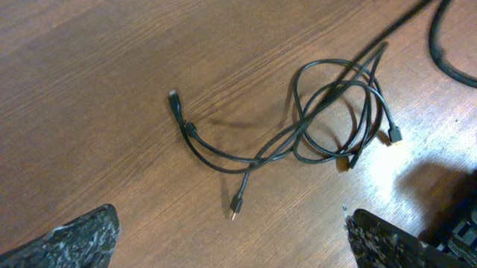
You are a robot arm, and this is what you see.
the black plug located at <235, 204> from gripper fingertips (centimeters) = 24.2
